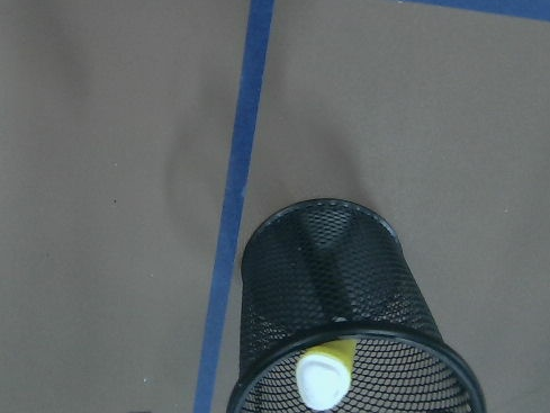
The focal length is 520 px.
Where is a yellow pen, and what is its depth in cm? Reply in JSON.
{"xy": [323, 377], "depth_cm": 15.9}
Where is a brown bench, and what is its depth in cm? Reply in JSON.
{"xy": [50, 154], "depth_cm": 24.5}
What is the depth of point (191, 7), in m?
0.221
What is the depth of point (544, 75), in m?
0.231
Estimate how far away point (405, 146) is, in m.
0.243
